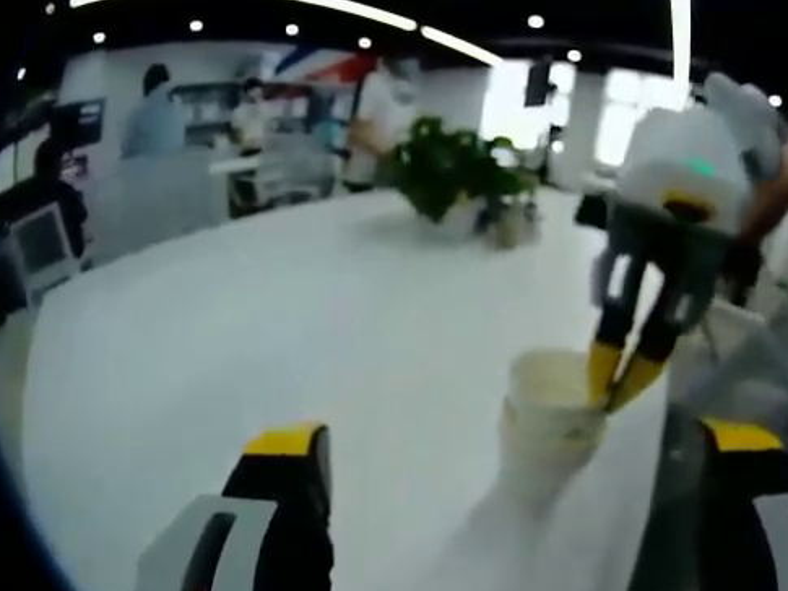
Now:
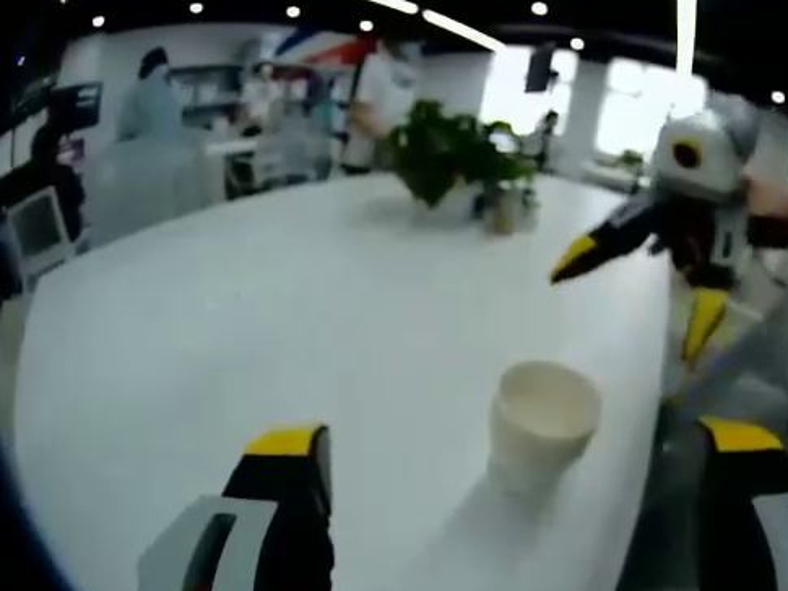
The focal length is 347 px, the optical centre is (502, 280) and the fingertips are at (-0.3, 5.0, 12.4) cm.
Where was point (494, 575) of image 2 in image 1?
[504, 582]
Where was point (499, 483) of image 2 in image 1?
[508, 490]
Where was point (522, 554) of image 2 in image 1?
[533, 560]
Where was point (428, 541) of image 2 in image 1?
[435, 549]
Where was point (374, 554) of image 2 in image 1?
[380, 561]
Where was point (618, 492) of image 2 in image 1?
[627, 498]
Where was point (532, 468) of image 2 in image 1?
[541, 472]
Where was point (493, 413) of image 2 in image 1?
[501, 419]
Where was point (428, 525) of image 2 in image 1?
[435, 533]
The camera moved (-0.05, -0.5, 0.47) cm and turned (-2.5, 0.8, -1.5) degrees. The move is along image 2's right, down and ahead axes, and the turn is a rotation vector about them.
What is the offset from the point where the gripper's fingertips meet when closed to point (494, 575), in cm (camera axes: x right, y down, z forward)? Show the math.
In image 1: (504, 582)
Lens distortion: too large to triangulate
Depth by eye ≈ 18.4 cm
Right of the camera ≈ -0.6 cm
Down from the camera ≈ 21.5 cm
From the fingertips = (right, down, depth) − fingertips = (-0.6, 21.5, 18.4) − (-0.3, 5.0, 12.4) = (-0.3, 16.5, 6.0) cm
Between the fingers? no
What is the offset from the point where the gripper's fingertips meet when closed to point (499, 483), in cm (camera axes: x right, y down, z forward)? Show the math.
In image 1: (508, 490)
Lens distortion: too large to triangulate
Depth by eye ≈ 25.0 cm
Right of the camera ≈ -0.3 cm
Down from the camera ≈ 16.6 cm
From the fingertips = (right, down, depth) − fingertips = (-0.3, 16.6, 25.0) − (-0.3, 5.0, 12.4) = (0.0, 11.6, 12.6) cm
Between the fingers? no
